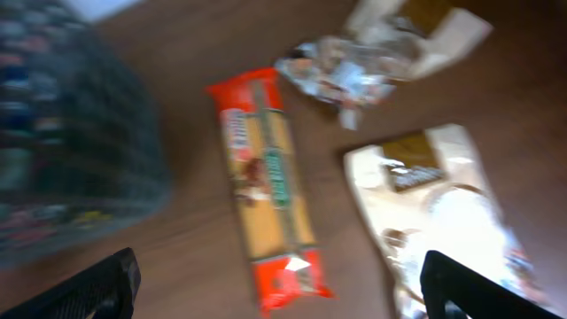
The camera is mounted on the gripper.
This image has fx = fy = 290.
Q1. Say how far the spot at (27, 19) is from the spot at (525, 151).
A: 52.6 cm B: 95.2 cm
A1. A

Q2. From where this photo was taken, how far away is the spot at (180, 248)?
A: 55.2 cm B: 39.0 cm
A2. B

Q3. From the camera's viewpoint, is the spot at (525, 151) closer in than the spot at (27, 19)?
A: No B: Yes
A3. A

